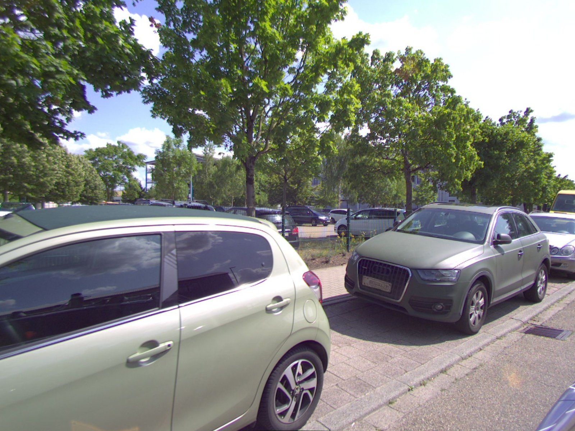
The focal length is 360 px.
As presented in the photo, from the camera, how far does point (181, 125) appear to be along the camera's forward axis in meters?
8.11

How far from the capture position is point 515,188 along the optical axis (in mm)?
23893

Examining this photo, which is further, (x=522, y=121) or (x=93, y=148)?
(x=93, y=148)

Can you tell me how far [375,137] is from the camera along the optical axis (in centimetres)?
1750

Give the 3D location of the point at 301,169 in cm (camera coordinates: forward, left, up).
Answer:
(1514, -61, 188)

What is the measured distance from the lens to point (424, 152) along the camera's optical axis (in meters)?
13.1

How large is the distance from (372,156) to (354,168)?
118 inches

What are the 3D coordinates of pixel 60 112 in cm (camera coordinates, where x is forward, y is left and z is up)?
(896, 565, 248)

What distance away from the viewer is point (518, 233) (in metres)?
5.32

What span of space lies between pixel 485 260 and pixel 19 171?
22.9 meters

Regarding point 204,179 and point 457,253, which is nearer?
point 457,253

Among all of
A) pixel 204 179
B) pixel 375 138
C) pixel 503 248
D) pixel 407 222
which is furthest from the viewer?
pixel 204 179

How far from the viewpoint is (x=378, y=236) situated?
17.6 ft

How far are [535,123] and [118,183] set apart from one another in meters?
71.8

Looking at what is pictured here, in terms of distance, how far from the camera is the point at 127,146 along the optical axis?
75833 mm

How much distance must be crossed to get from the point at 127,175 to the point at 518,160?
70.8 meters

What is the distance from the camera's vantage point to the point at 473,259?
4323mm

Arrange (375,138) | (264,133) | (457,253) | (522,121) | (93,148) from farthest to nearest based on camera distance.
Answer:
(93,148), (522,121), (375,138), (264,133), (457,253)

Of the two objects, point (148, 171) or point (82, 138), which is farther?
point (148, 171)

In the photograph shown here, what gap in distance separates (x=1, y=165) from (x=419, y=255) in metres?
22.5

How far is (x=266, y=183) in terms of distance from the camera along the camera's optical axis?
3284cm

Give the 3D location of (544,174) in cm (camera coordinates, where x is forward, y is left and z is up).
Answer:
(2542, -1859, 286)

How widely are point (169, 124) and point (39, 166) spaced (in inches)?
653
